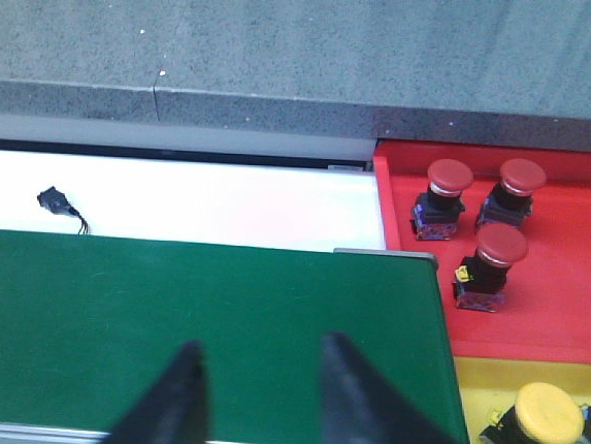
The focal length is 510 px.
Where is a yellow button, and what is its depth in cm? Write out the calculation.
Location: (548, 415)
Endpoints: (516, 414), (581, 414)
Apparent span = 581 - 516 = 65 px
Physical span ~ 3.9 cm
Depth = focal length * physical span / apparent span = 510 * 3.9 / 65 = 30.6 cm
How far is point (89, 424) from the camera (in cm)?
30.1
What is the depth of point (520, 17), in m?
0.598
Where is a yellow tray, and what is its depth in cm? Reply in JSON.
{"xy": [489, 382], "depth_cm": 38.8}
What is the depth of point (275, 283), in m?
0.369
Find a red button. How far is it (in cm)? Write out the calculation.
Location: (502, 242)
Endpoints: (478, 243), (526, 243)
Apparent span = 526 - 478 = 48 px
Physical span ~ 3.5 cm
Depth = focal length * physical span / apparent span = 510 * 3.5 / 48 = 37.2 cm
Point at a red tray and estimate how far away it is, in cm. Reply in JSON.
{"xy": [542, 324], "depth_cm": 43.2}
